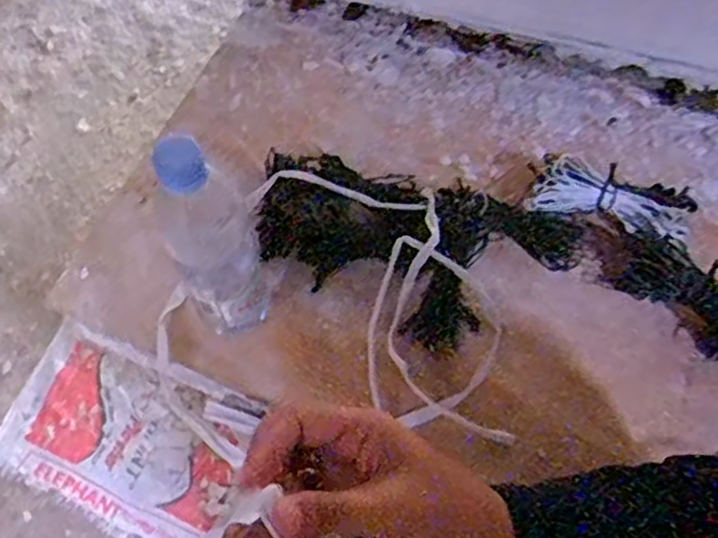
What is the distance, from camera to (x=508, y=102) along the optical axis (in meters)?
0.749

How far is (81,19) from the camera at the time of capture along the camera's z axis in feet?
6.139

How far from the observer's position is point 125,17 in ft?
6.159

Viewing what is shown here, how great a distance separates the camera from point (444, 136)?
2.409 feet

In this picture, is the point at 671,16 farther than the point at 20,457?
No

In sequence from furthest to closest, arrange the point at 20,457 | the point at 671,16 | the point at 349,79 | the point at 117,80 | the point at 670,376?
1. the point at 117,80
2. the point at 20,457
3. the point at 349,79
4. the point at 671,16
5. the point at 670,376

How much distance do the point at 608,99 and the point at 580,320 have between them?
0.250m

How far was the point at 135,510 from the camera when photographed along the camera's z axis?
4.250ft

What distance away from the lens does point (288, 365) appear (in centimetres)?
62.7

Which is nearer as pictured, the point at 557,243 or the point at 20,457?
the point at 557,243

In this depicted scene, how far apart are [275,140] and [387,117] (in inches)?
4.85

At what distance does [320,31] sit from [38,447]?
3.379ft

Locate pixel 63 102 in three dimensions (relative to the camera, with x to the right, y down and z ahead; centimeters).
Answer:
(-76.6, -43.3, 177.6)

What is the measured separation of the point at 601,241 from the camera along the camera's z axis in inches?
25.67

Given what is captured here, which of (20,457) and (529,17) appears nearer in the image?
(529,17)

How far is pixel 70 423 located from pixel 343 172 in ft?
3.236

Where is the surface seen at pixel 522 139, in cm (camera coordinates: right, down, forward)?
(16.5, -13.2, 72.9)

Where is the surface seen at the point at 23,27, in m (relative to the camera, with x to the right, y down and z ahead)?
(-0.898, -0.646, 1.827)

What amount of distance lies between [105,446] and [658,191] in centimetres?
112.6

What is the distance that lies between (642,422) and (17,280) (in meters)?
1.426

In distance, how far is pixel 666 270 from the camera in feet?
2.079

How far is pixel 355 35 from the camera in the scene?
788mm

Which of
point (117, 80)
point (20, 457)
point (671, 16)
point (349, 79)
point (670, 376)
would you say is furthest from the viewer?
point (117, 80)
